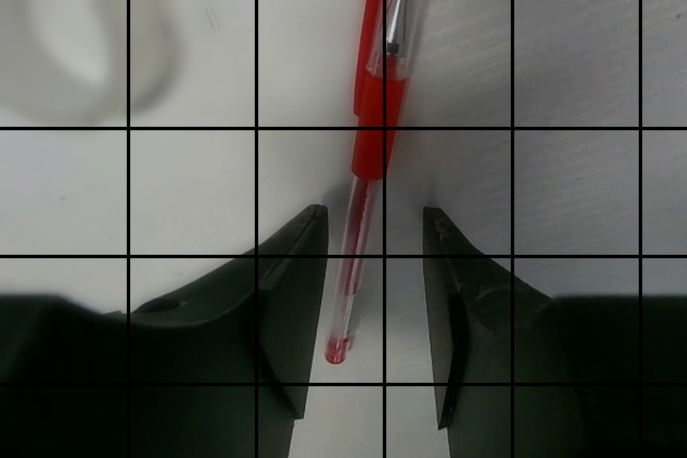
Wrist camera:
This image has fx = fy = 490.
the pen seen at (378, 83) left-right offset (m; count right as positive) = +0.002
